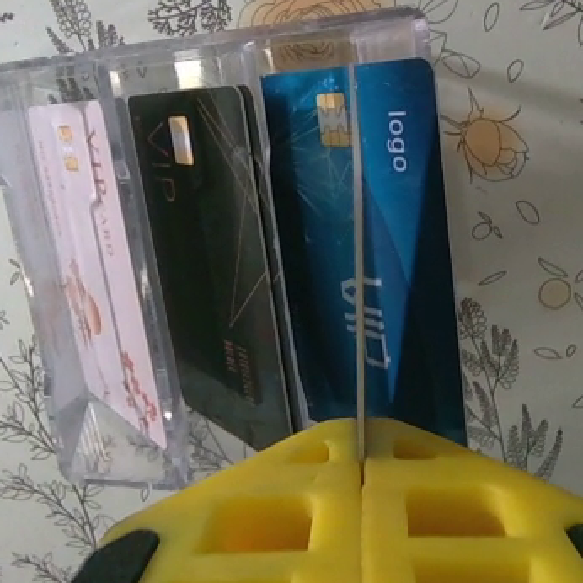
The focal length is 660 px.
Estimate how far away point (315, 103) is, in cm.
13.6
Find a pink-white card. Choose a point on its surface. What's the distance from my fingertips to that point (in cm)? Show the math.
Where the fingertips would meet: at (360, 450), depth ≈ 9.3 cm
Pink-white card: at (71, 149), depth ≈ 16.2 cm
Forward = object depth − fingertip depth = 16.2 − 9.3 = 6.9 cm
Right of the fingertips ≈ -7.0 cm
Down from the fingertips ≈ -4.8 cm
Straight-line distance = √(forward² + right² + down²) = √(6.9² + (-7.0)² + (-4.8)²) = 10.9 cm
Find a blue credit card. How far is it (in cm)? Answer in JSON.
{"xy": [408, 297], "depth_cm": 12.9}
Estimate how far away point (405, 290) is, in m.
0.130
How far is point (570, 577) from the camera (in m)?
0.054
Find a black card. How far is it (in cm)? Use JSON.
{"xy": [196, 140], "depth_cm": 14.4}
